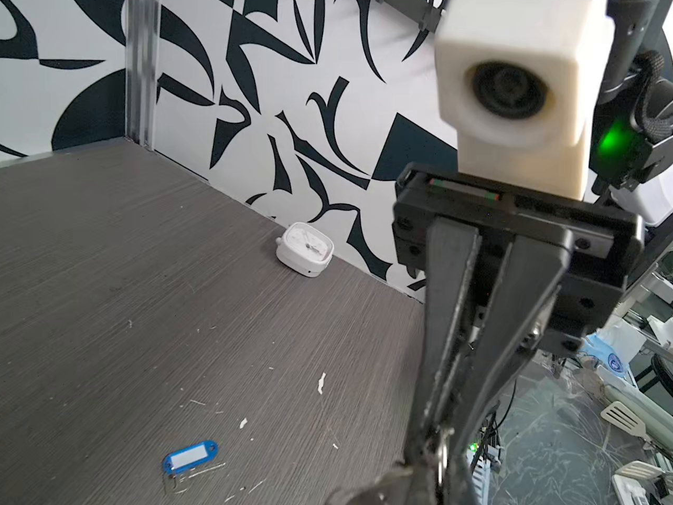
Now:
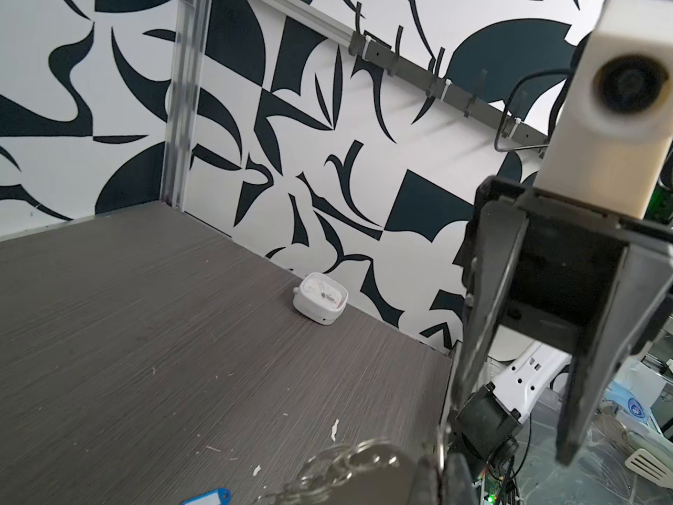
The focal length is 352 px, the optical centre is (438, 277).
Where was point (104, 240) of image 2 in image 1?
[65, 181]
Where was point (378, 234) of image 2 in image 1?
[366, 183]
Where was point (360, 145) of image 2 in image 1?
[345, 82]
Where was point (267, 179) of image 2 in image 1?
[243, 117]
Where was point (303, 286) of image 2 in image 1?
[286, 237]
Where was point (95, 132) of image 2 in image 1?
[41, 54]
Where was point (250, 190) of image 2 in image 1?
[226, 129]
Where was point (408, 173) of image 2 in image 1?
[398, 117]
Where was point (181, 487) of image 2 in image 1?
[166, 440]
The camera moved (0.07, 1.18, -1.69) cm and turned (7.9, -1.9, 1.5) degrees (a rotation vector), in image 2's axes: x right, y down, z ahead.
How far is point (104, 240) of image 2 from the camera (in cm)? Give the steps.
In image 1: (65, 181)
Lens distortion: small
Without the rotation = (65, 181) rotated by (-7.9, 1.9, -1.5) degrees = (96, 243)
Parallax in x = 96 - 104 = -8 px, too small to triangulate
Depth ≈ 60.7 cm
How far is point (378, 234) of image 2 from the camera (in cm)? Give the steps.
In image 1: (366, 183)
Lens distortion: small
Without the rotation = (366, 183) rotated by (-7.9, 1.9, -1.5) degrees = (378, 236)
Parallax in y = 236 - 234 = 2 px, too small to triangulate
Depth ≈ 77.3 cm
